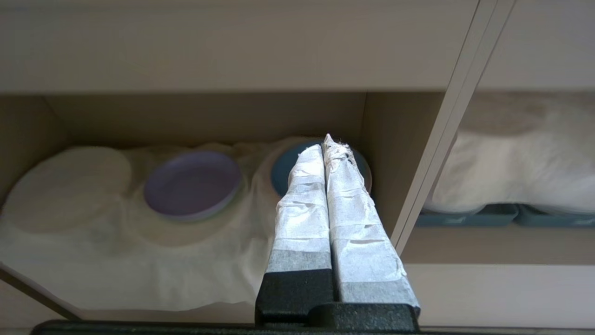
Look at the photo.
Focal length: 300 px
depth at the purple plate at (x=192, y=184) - 63.7 cm
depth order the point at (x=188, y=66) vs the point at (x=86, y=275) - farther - The point at (x=86, y=275)
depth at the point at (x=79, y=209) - 59.9 cm
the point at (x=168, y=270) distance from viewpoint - 56.5 cm
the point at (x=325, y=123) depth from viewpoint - 74.9 cm
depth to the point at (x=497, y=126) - 47.5 cm
